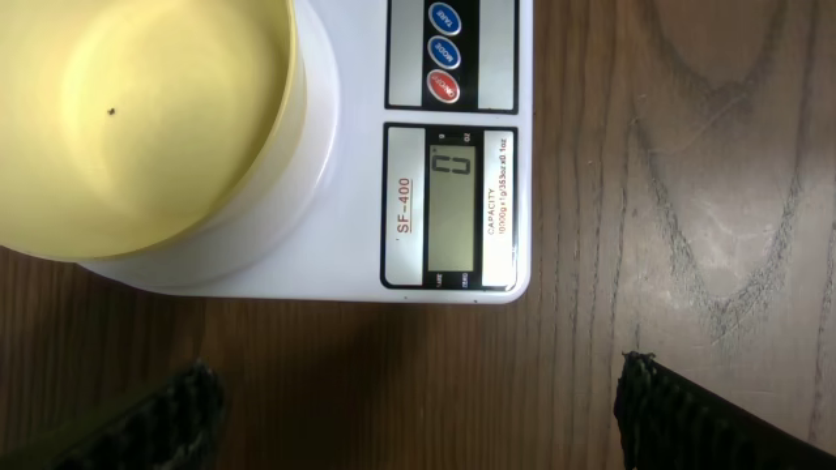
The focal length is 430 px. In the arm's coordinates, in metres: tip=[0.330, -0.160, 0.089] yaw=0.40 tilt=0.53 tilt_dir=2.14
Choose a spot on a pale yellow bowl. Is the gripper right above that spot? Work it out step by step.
Pale yellow bowl: pixel (149, 84)
Where the gripper would land: (440, 325)
Gap right in the image ≈ -0.111 m
Gap up in the image ≈ 0.096 m
Image right, in the arm's axes = (cos(yaw), sin(yaw)) = (cos(0.40), sin(0.40)) = (0.921, 0.389)
Image up, in the arm's axes = (-sin(yaw), cos(yaw)) = (-0.389, 0.921)
Move = gap right × image right + gap up × image up = -0.111 × (0.921, 0.389) + 0.096 × (-0.389, 0.921) = (-0.140, 0.045) m
Target = tip + move = (0.330, -0.160) + (-0.140, 0.045) = (0.190, -0.115) m
Distance to move = √((-0.140)² + 0.045²) = 0.147 m
Lined up (within 0.02 m)? 0.147 ≥ 0.02, so no
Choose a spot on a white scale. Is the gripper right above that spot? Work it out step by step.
White scale: pixel (389, 221)
Where the gripper would land: (440, 325)
Gap right in the image ≈ -0.019 m
Gap up in the image ≈ 0.045 m
Image right, in the arm's axes = (cos(yaw), sin(yaw)) = (cos(0.40), sin(0.40)) = (0.921, 0.389)
Image up, in the arm's axes = (-sin(yaw), cos(yaw)) = (-0.389, 0.921)
Move = gap right × image right + gap up × image up = -0.019 × (0.921, 0.389) + 0.045 × (-0.389, 0.921) = (-0.035, 0.034) m
Target = tip + move = (0.330, -0.160) + (-0.035, 0.034) = (0.295, -0.126) m
Distance to move = √((-0.035)² + 0.034²) = 0.049 m
Lined up (within 0.02 m)? 0.049 ≥ 0.02, so no
